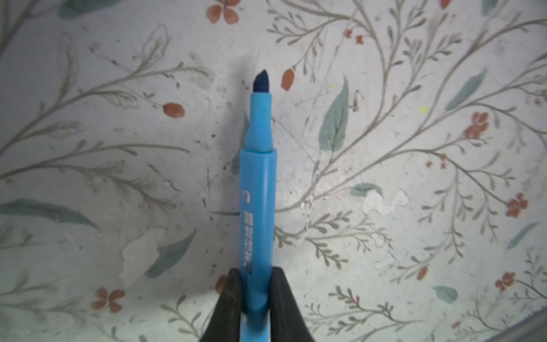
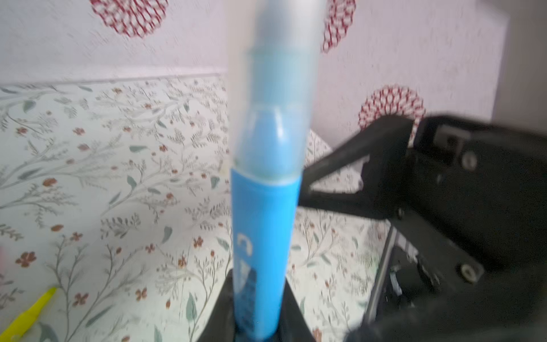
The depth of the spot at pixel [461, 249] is 0.091m.
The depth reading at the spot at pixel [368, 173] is 0.128m.
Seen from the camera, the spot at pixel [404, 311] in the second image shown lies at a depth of 0.064m.
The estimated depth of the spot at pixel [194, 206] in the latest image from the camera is 0.348m.
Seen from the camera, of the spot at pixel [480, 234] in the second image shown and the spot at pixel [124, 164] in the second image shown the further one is the spot at pixel [124, 164] in the second image shown.
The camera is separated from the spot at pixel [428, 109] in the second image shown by 0.517m.
